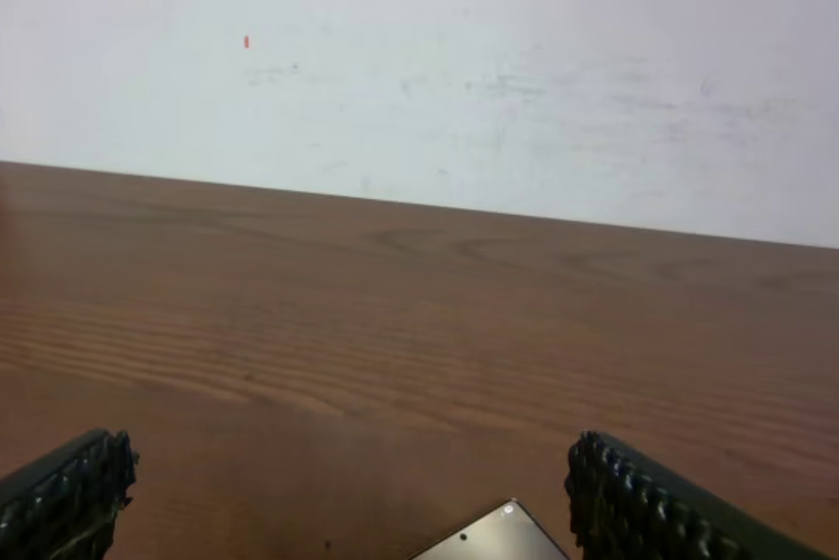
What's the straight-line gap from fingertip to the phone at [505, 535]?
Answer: Roughly 7.8 in.
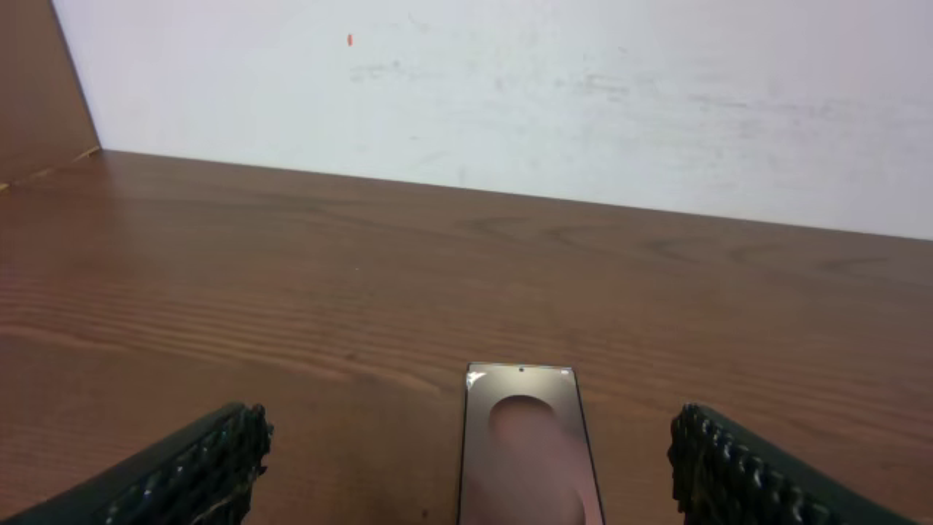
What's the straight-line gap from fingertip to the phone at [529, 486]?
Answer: Roughly 7.7 in.
